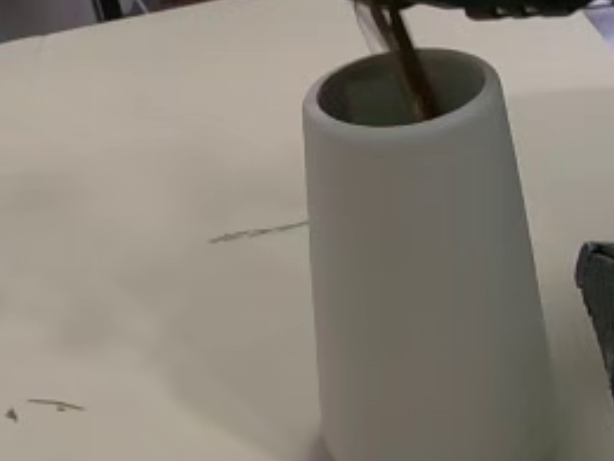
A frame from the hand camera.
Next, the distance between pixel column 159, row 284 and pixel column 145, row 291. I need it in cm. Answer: approx 0.8 cm
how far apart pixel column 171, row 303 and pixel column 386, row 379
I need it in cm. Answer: The distance is about 16.9 cm.
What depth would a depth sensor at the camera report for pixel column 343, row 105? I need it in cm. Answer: It's about 30.1 cm away.
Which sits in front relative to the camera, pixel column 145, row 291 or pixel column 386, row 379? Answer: That's pixel column 386, row 379.
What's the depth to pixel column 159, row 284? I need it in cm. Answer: The depth is 45.9 cm.
